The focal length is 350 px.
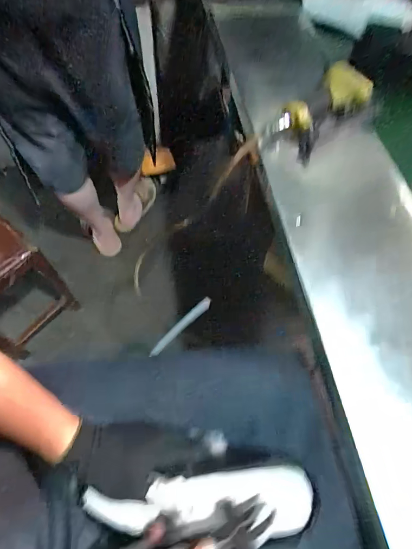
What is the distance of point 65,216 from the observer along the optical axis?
3.929 feet

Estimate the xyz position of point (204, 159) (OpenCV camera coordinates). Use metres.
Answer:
(-0.005, -0.434, 1.307)

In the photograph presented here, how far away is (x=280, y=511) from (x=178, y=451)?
0.402ft

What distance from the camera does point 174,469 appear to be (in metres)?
0.385

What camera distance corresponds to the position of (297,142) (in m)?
0.623

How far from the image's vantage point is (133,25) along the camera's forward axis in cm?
67.8

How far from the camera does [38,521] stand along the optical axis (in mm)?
329

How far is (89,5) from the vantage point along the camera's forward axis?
0.652 metres

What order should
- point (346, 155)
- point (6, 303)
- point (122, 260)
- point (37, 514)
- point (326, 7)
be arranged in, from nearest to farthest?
point (37, 514)
point (346, 155)
point (326, 7)
point (6, 303)
point (122, 260)

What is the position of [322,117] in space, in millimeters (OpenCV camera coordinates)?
(219, -295, 651)

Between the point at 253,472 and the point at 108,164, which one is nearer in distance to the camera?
the point at 253,472

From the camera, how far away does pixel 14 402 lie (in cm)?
32.5

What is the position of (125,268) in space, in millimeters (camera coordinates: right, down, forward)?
(-298, -23, 1283)

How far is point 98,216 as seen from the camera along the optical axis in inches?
49.75

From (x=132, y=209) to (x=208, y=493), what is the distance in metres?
1.091

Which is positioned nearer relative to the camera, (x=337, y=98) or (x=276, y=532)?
(x=276, y=532)

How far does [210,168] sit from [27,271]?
2.442ft

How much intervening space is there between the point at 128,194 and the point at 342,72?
30.94 inches

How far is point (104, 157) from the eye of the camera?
1066 mm

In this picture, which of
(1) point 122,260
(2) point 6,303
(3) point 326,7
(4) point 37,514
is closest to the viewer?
(4) point 37,514

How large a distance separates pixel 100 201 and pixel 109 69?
1.599 feet

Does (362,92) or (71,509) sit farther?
(362,92)

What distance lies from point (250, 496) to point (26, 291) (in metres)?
0.918
